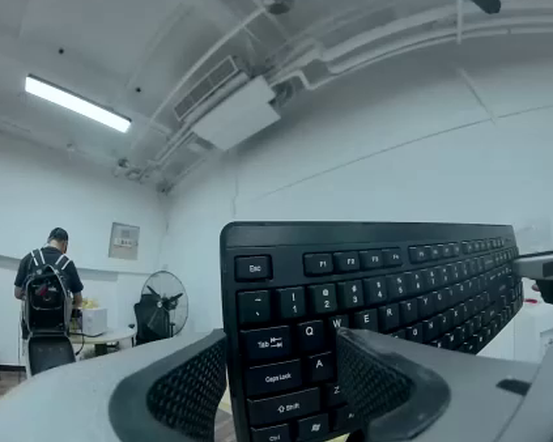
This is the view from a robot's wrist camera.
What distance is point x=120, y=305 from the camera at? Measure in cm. approximately 226.0 cm
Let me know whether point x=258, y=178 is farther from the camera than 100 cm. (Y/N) Y
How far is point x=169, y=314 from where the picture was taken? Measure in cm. approximately 199.4 cm
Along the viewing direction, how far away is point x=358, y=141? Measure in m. approximately 1.583 m
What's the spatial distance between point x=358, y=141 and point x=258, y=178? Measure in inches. approximately 42.6 in
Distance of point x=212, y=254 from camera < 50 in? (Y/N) N
